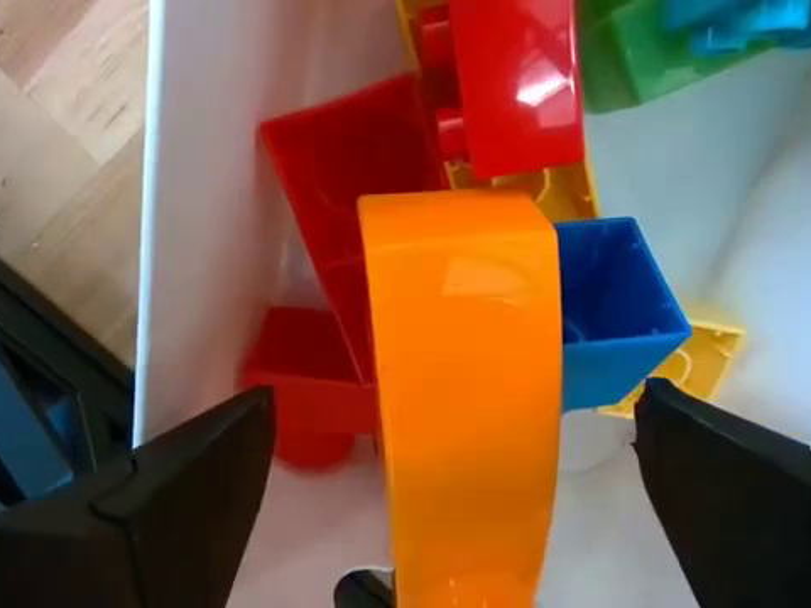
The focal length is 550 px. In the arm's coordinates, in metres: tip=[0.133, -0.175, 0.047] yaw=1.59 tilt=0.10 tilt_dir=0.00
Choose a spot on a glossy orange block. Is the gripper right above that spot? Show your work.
Glossy orange block: at (467, 372)
Going straight down, the gripper lands at: (450, 404)
Error right in the image ≈ 0.000 m
Error up in the image ≈ 0.018 m
Image right, in the arm's axes = (cos(yaw), sin(yaw)) = (cos(1.59), sin(1.59)) = (-0.019, 1.000)
Image up, in the arm's axes = (-sin(yaw), cos(yaw)) = (-1.000, -0.019)
Move = error right × image right + error up × image up = 0.000 × (-0.019, 1.000) + 0.018 × (-1.000, -0.019) = (-0.018, 0.000) m
New position = tip + move = (0.133, -0.175) + (-0.018, 0.000) = (0.115, -0.175) m
Distance to move = √((-0.018)² + 0.000²) = 0.018 m
Lined up (within 0.02 m)? 0.018 < 0.02, so yes
